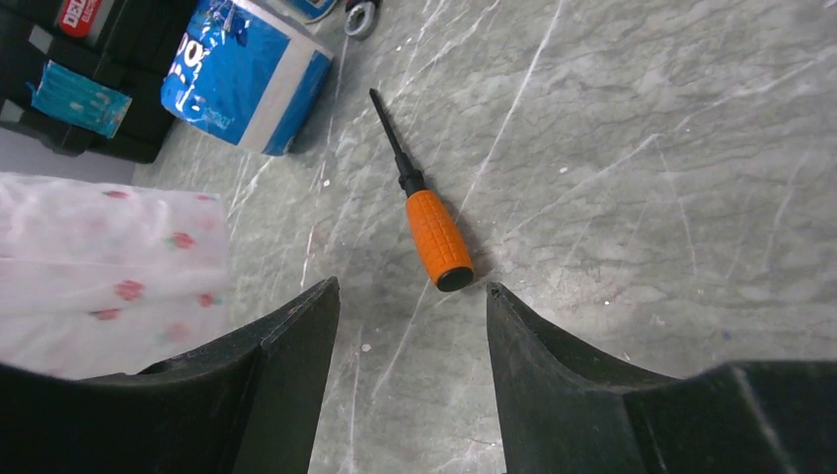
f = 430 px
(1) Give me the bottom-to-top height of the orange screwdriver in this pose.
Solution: The orange screwdriver rises 28 mm from the work surface.
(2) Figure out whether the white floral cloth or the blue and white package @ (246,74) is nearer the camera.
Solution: Between the blue and white package @ (246,74) and the white floral cloth, the lens is nearest to the white floral cloth.
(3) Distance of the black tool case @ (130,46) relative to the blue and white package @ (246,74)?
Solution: The 3D distance between the blue and white package @ (246,74) and the black tool case @ (130,46) comes to 307 mm.
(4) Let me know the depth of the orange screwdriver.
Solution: As far as I can tell, the orange screwdriver is 238 mm from the camera.
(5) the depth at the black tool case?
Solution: The z-distance from the camera to the black tool case is 507 mm.
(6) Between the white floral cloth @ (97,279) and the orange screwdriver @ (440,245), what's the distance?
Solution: Straight-line distance, the white floral cloth @ (97,279) to the orange screwdriver @ (440,245): 158 mm.
